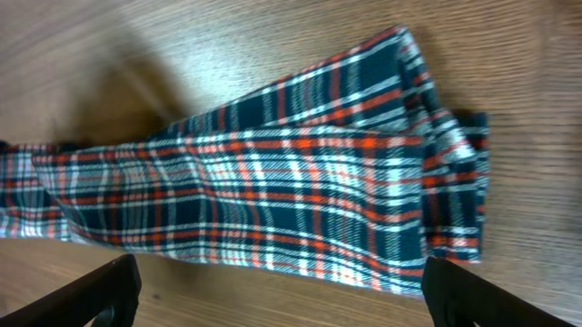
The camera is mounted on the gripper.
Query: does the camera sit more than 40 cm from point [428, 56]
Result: No
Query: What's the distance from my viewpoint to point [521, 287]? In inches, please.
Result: Its depth is about 7 in.
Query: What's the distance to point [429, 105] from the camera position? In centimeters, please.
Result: The depth is 16 cm.
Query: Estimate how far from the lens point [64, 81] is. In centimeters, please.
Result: It's 31 cm away.
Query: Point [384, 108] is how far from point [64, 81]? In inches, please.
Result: ~13 in
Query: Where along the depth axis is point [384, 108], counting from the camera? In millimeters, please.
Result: I'd estimate 147 mm.
